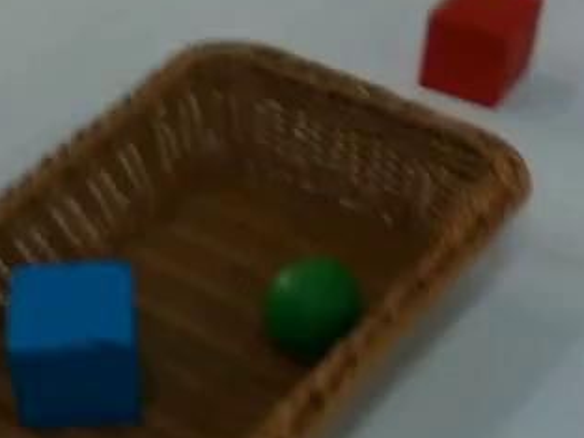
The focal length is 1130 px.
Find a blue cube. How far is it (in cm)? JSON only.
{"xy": [71, 342], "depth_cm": 44.0}
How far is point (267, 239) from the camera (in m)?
0.557
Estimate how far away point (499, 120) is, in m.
0.637
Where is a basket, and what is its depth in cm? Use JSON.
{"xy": [366, 105], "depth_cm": 54.4}
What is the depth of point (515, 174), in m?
0.506
